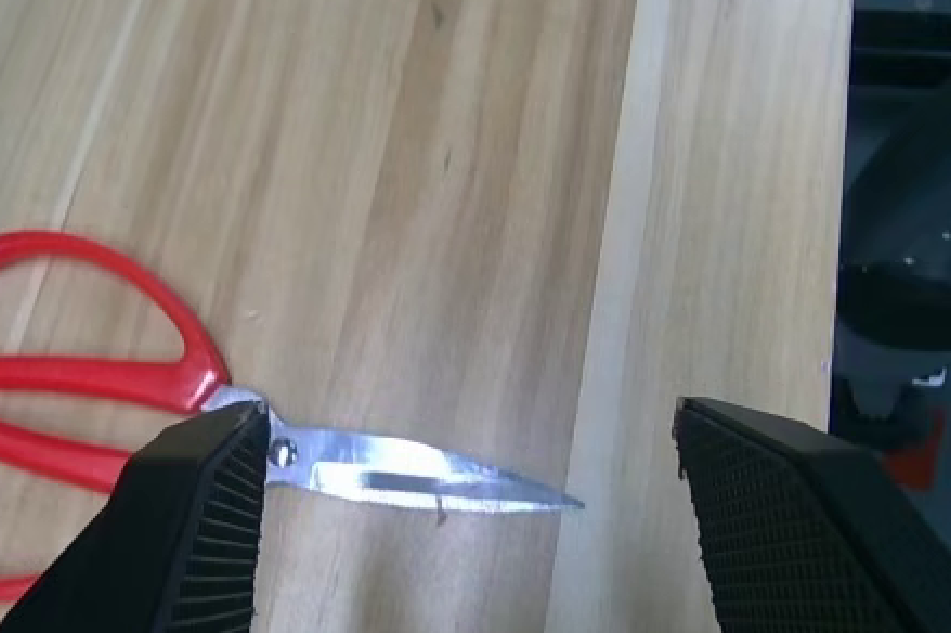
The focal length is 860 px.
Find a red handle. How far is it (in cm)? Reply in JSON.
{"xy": [176, 386], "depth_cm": 19.4}
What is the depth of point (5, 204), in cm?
23.1
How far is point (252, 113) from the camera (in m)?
0.229
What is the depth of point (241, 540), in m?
0.088
